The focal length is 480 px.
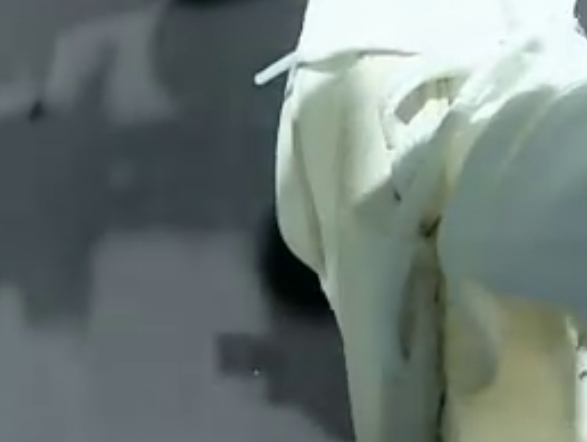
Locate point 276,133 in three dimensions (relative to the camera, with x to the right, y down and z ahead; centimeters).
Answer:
(-0.7, -3.4, 18.8)

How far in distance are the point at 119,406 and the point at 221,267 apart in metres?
0.081

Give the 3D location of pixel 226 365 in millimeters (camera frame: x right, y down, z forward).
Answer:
(-28, 56, 183)

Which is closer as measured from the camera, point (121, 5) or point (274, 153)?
point (274, 153)

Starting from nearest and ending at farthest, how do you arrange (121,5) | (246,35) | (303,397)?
(303,397), (246,35), (121,5)

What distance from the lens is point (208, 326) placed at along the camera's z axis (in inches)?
7.36

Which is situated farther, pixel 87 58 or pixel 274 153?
pixel 87 58

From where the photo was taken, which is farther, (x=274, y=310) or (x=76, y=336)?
(x=76, y=336)

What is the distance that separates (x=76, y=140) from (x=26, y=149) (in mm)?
37

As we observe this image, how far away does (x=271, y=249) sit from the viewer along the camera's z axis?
0.183 meters

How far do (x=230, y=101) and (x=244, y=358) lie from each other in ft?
0.336

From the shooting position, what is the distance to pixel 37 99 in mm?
226

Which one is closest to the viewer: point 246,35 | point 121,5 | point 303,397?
point 303,397

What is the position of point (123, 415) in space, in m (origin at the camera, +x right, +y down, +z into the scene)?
(-0.080, 0.082, 0.194)

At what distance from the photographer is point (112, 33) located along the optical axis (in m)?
0.217

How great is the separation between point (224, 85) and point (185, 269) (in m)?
0.077

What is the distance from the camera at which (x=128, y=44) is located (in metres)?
0.213

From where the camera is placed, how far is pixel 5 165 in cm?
22.7

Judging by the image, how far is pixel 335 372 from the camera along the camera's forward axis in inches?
6.78

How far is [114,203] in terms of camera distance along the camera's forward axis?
204mm

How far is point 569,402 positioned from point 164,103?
0.206 meters

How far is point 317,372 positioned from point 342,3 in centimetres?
14.4

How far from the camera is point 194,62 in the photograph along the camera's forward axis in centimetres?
20.2
